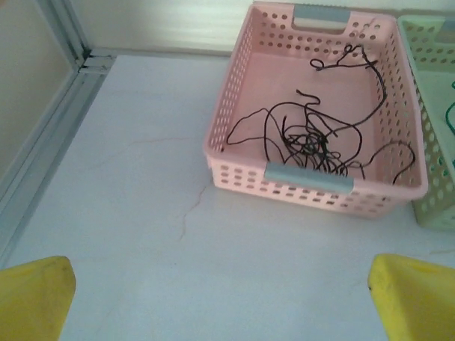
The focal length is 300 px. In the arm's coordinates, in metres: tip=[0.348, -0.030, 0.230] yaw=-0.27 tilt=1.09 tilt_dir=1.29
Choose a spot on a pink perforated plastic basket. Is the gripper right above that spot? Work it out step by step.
Pink perforated plastic basket: at (229, 102)
Where the gripper would land: (219, 340)
Offset right in the image ≈ 0.015 m
Offset up in the image ≈ 0.252 m
Image right, in the arm's axes = (cos(yaw), sin(yaw)) = (cos(-0.27), sin(-0.27)) = (0.964, -0.267)
Image up, in the arm's axes = (-sin(yaw), cos(yaw)) = (0.267, 0.964)
Move = offset right * image right + offset up * image up = 0.015 * (0.964, -0.267) + 0.252 * (0.267, 0.964) = (0.082, 0.239) m
Target = tip + move = (0.348, -0.030) + (0.082, 0.239) = (0.430, 0.209) m
Length of the move = sqrt(0.082^2 + 0.239^2) = 0.253 m
Lined up (within 0.02 m)? 0.253 >= 0.02, so no
